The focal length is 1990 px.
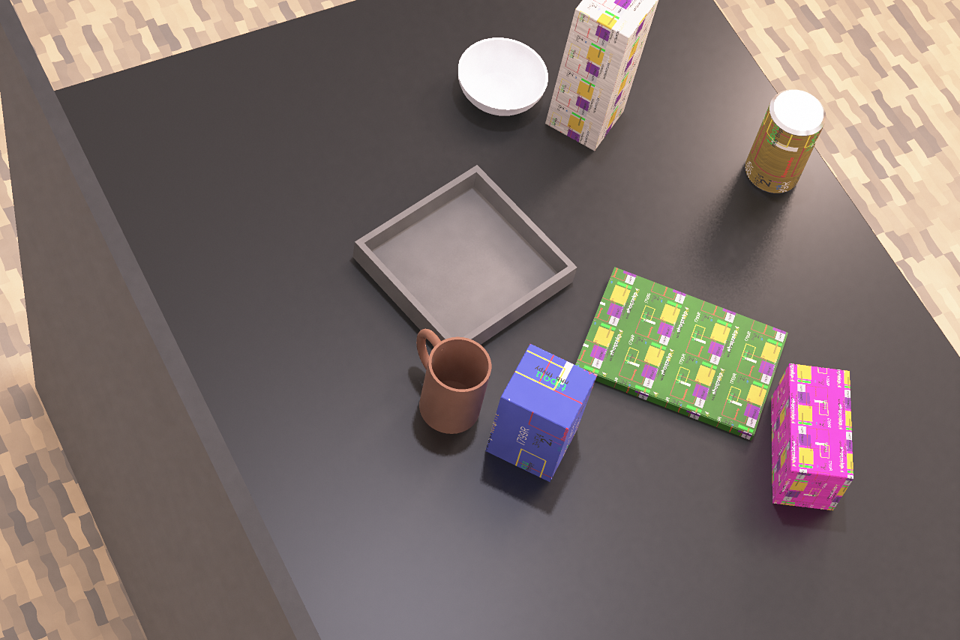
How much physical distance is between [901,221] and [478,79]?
108.3 centimetres

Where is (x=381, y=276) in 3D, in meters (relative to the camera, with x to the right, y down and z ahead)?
(-0.109, -0.048, 2.189)

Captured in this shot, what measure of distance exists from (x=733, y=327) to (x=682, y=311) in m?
0.059

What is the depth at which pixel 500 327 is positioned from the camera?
2.188 m

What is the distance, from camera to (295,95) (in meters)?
2.328

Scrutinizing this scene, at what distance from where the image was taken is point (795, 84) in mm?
3324

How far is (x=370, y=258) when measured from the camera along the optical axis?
7.175ft

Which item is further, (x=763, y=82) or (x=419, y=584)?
(x=763, y=82)

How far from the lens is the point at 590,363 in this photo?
217.5cm

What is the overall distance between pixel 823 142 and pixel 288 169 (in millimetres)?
1273

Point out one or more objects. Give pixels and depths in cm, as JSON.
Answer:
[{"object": "mug", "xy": [454, 372], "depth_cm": 213.5}, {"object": "can", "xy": [785, 141], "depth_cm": 225.7}]

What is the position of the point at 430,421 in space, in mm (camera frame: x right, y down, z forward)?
(-53, 108, 2115)

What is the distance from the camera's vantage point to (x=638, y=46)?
2.246 meters

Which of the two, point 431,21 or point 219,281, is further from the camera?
point 431,21

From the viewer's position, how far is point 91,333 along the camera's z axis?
225.2 cm

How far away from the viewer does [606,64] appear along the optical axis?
221.8cm

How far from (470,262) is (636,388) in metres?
0.239

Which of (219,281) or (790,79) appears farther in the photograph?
(790,79)
